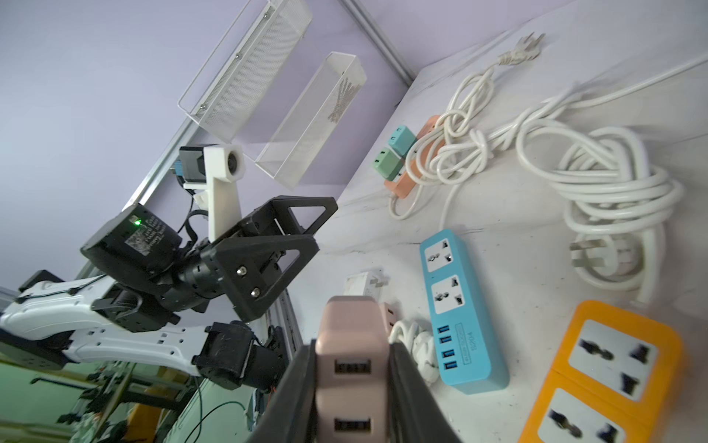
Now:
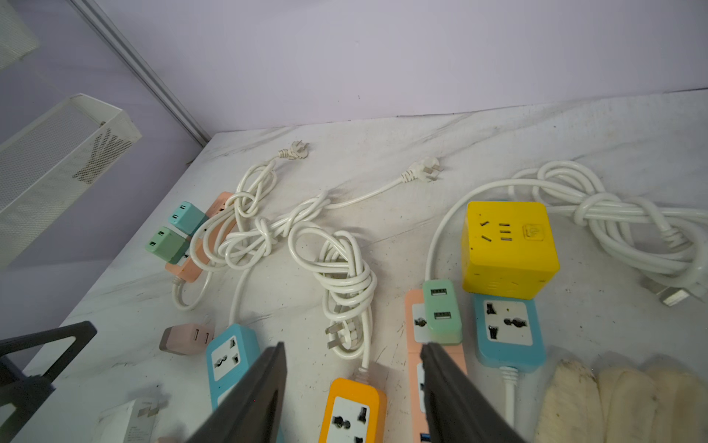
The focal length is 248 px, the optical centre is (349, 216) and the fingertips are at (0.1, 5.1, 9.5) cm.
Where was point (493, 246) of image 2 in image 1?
out of view
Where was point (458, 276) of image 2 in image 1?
out of view
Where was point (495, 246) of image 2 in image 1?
out of view
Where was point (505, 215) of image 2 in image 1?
out of view
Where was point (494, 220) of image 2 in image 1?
out of view
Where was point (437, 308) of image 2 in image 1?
out of view
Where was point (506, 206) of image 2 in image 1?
out of view
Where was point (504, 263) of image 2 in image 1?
out of view
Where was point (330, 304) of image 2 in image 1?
[577, 218]
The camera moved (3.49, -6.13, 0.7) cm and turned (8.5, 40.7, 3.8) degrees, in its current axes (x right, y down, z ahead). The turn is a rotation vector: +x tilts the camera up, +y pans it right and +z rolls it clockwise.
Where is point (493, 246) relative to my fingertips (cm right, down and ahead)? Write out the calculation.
Same point in image 1: out of view, so can't triangulate
Depth: about 19.7 cm
Right of the camera: about 11.5 cm
Down from the camera: about 2.2 cm
Offset = (right, down, depth) - fingertips = (11.5, 2.2, 19.7) - (0.1, 5.1, 9.5) = (11.4, -2.9, 10.2) cm
Between the fingers? no
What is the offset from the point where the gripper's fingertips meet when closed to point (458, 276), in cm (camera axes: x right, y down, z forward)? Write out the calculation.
Same point in image 1: out of view, so can't triangulate
Depth: about 28.2 cm
Right of the camera: about 12.4 cm
Down from the camera: about 6.4 cm
Offset = (right, down, depth) - fingertips = (12.4, 6.4, 28.2) - (0.1, 5.1, 9.5) = (12.3, 1.3, 18.7) cm
Between the fingers? no
